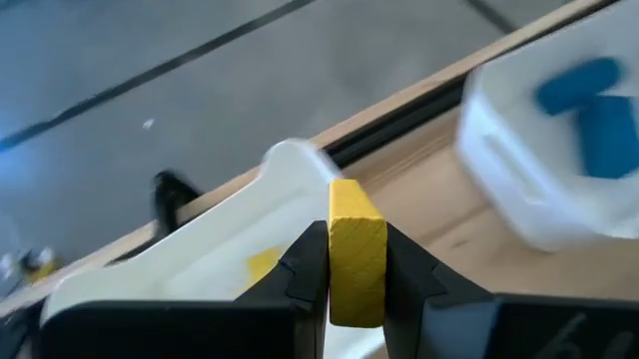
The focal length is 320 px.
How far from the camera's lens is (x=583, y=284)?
23.6 centimetres

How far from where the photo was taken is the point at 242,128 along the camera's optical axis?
55.72 inches

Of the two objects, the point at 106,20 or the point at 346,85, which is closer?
the point at 346,85

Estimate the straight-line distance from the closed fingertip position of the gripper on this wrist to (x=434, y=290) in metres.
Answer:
0.048

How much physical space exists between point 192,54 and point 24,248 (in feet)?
3.716

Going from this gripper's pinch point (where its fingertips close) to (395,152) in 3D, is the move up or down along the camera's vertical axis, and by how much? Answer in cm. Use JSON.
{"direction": "up", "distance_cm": 4.7}

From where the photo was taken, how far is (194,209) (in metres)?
0.298

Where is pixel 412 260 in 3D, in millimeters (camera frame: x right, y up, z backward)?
(22, -19, -77)

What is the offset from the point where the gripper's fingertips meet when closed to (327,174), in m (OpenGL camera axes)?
(-0.006, 0.025, -0.112)

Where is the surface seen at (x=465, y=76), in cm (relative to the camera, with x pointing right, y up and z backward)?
(13.8, 10.2, -30.9)

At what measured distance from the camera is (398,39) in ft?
4.950

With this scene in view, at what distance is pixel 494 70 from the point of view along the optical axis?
23.3cm

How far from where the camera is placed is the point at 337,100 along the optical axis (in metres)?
1.410

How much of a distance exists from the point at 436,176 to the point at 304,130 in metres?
1.123

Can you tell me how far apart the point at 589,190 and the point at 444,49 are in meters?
1.378

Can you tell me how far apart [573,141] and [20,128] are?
217.2cm

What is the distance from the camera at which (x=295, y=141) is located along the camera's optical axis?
0.749ft

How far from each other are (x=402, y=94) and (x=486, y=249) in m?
0.160

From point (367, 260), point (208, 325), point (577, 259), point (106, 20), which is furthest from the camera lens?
point (106, 20)

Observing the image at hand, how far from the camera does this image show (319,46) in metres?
1.548

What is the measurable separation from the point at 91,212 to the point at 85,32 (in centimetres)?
116.4

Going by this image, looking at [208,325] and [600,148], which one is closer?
[208,325]

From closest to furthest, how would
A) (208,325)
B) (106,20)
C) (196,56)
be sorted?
(208,325), (196,56), (106,20)

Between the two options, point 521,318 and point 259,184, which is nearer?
point 521,318

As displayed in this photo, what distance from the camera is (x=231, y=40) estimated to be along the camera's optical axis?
1.648 meters

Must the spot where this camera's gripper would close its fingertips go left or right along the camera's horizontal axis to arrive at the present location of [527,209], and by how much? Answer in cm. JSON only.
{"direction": "right", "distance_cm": 13.6}

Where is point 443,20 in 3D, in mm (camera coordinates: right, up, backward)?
(577, 769, -1520)
